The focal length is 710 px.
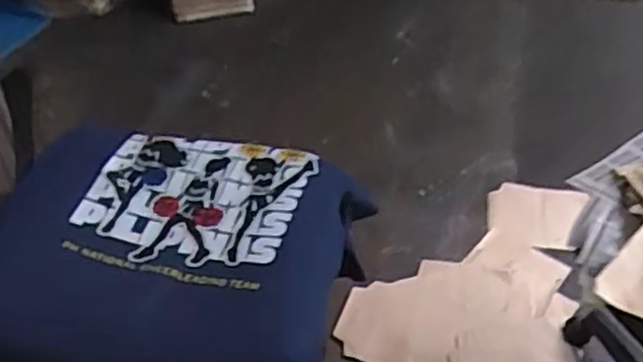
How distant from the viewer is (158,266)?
108.8 centimetres

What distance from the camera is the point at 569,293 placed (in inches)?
69.02

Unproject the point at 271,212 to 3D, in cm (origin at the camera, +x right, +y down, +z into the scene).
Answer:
(-8.1, 5.3, 115.3)

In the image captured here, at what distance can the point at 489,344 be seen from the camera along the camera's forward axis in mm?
1624

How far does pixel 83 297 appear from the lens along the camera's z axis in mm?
1089

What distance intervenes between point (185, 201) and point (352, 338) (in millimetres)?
625

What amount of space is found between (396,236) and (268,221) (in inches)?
31.96

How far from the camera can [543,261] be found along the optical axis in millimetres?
1805

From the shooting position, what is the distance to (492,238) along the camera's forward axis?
1.912m

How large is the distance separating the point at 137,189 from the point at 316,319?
0.414m

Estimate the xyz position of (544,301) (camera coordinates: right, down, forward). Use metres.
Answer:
(0.554, 0.301, 1.725)

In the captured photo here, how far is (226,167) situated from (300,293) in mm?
318

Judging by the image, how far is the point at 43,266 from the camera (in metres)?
1.113

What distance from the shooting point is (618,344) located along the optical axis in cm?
154.3

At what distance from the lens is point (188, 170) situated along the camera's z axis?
1.236 m

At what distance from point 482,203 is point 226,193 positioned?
3.414 ft

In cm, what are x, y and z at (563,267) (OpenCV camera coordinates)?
(62.0, 22.2, 178.2)

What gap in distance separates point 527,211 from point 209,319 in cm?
120.5
